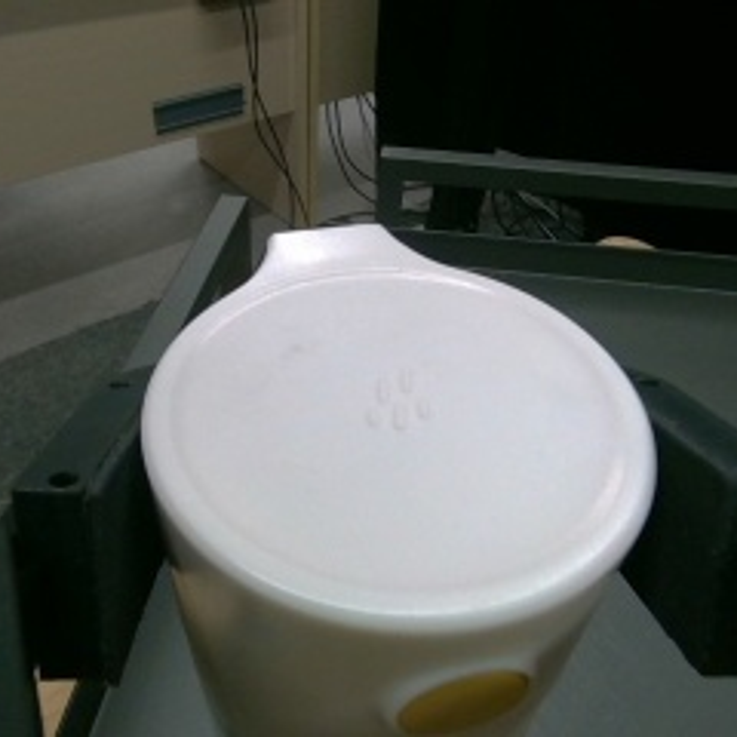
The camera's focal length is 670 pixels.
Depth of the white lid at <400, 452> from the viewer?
The depth is 75 mm.
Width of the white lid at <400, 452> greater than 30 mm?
Yes.
